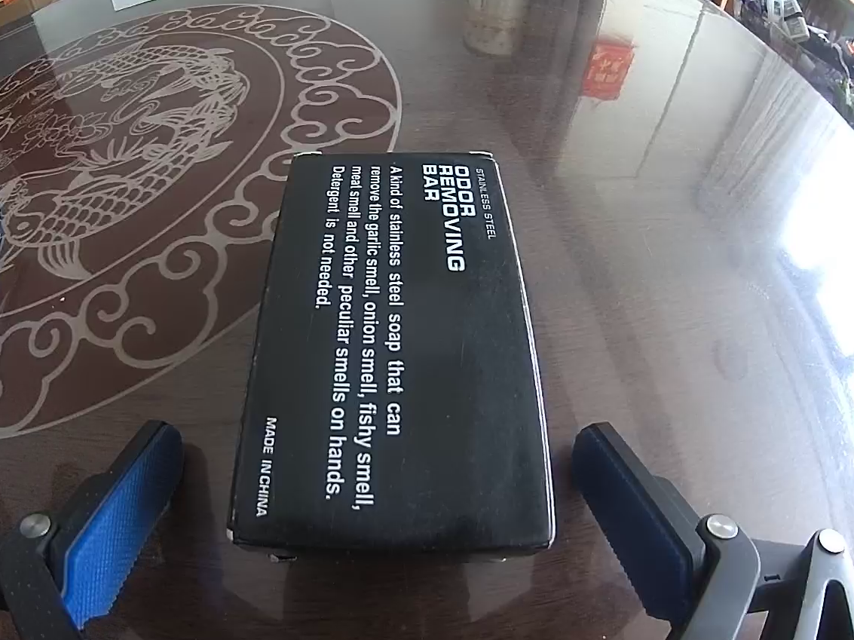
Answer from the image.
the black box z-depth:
8 centimetres.
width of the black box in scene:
6 centimetres.
